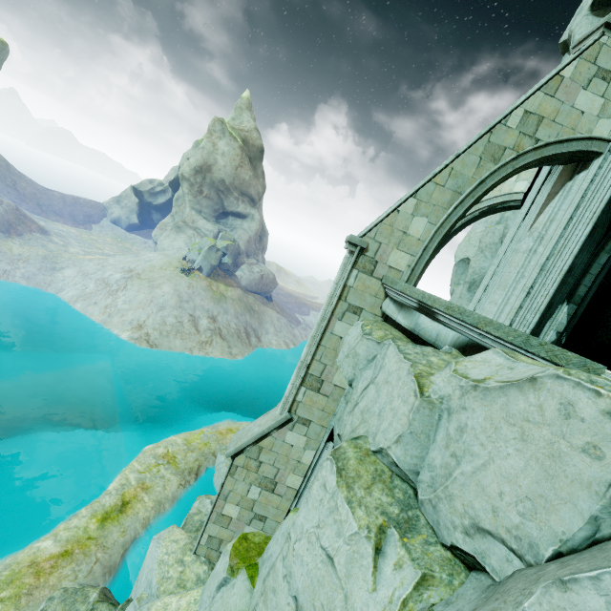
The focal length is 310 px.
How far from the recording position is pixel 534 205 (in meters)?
10.1

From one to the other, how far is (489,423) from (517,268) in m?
6.26

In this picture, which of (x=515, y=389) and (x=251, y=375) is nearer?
(x=515, y=389)

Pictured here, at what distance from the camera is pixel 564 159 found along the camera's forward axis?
6777 mm

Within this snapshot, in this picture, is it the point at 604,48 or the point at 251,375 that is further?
the point at 251,375

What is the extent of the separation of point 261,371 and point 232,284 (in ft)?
42.7

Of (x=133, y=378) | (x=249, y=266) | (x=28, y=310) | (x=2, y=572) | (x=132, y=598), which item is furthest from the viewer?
(x=249, y=266)

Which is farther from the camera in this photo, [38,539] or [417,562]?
[38,539]

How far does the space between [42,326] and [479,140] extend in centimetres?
3774

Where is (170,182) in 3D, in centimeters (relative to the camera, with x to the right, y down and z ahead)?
(-2480, -2253, 5609)

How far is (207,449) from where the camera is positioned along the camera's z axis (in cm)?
2006

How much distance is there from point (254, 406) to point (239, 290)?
52.8 feet

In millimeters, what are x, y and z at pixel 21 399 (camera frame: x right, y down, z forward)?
(-21165, 7008, 22766)

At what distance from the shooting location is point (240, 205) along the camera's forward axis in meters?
48.6

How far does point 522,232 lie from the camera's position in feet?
33.6

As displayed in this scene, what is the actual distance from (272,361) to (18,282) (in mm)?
28472

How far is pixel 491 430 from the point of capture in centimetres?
262

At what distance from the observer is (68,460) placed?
1694 centimetres

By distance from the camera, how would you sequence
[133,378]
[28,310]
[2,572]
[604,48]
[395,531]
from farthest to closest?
[28,310] → [133,378] → [2,572] → [604,48] → [395,531]

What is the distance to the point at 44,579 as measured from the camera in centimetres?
1112

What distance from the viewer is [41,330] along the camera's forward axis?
96.2ft

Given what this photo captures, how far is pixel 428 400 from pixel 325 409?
5.03 meters

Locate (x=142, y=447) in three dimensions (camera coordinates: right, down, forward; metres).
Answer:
(-10.10, 8.80, 18.95)
